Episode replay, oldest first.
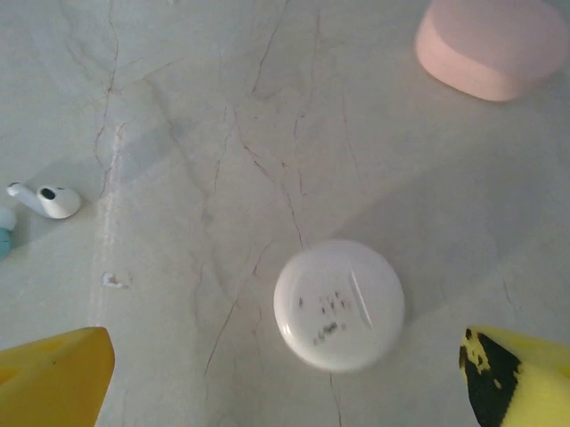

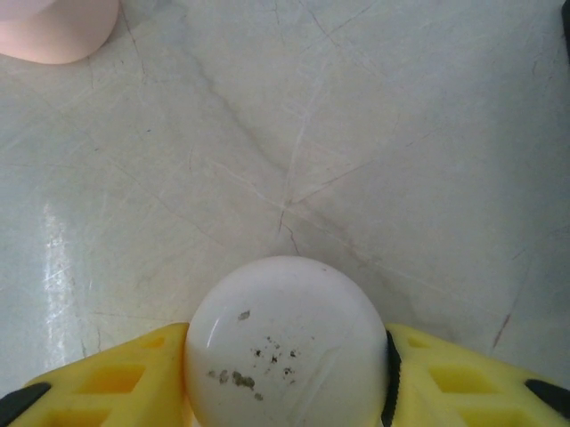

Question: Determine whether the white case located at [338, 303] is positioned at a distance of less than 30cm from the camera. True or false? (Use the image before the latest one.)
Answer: true

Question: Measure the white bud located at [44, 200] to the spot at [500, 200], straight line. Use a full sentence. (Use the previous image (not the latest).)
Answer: The estimated distance from the spot at [500, 200] to the white bud located at [44, 200] is 19.5cm.

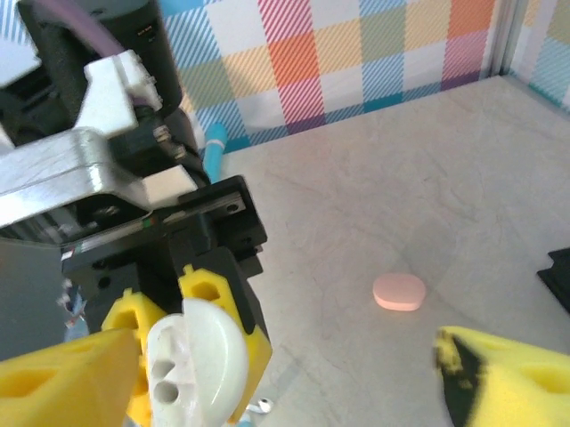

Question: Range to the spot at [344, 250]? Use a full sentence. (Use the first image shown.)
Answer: Seen from the camera, the spot at [344, 250] lies at a depth of 13.9cm.

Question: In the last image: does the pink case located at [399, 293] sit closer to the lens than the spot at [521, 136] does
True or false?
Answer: true

